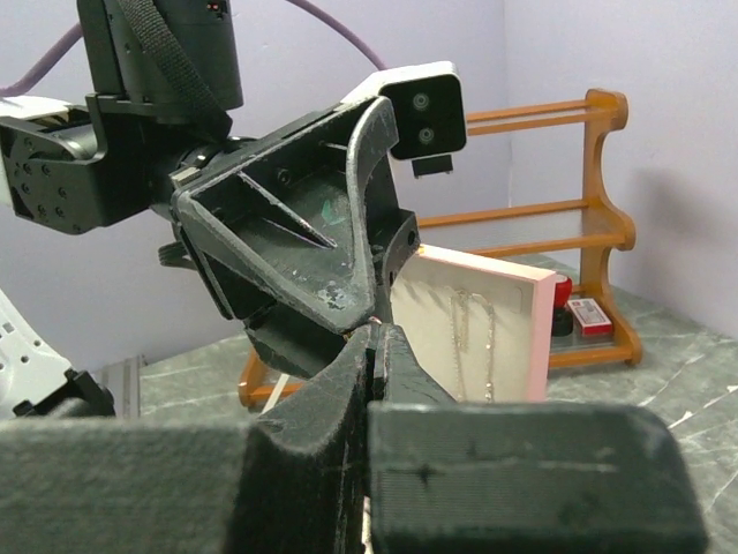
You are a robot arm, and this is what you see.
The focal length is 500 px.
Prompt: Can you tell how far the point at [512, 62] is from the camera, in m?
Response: Around 0.867 m.

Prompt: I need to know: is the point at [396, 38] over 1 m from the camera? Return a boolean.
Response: False

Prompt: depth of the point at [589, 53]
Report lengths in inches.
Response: Estimated at 27.9 in.

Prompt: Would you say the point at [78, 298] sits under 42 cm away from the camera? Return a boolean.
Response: False

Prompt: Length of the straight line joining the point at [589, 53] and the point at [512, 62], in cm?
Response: About 18.0 cm apart.

